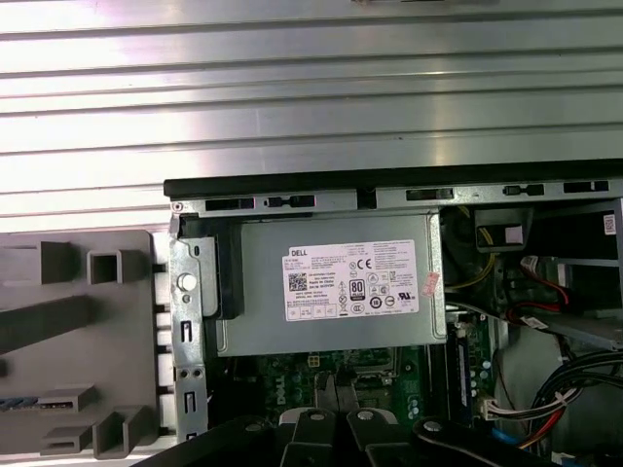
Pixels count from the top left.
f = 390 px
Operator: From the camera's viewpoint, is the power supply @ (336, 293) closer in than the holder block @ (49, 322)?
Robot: Yes.
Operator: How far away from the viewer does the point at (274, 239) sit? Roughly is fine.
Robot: 22 cm.
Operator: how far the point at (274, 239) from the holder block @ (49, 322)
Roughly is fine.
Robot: 23 cm.
